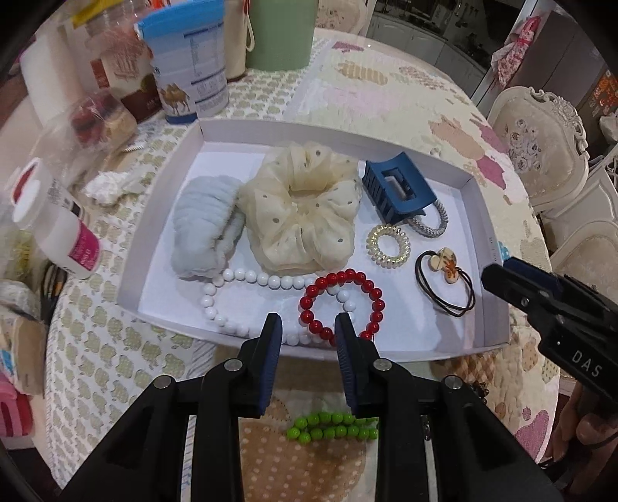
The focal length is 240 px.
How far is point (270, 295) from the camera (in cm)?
17.8
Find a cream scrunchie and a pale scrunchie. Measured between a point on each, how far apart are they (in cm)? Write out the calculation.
Cream scrunchie: at (299, 204), depth ≈ 17.8 cm
Pale scrunchie: at (209, 222), depth ≈ 15.5 cm
Difference in the image plane ≈ 6.5 cm
Depth difference = 17.8 − 15.5 = 2.3 cm
Distance = √(difference in the image plane² + depth difference²) = √(6.5² + 2.3²) = 6.9 cm
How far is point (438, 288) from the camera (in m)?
0.199
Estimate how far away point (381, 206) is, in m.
0.210
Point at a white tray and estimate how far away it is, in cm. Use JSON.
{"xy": [415, 330], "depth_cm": 18.1}
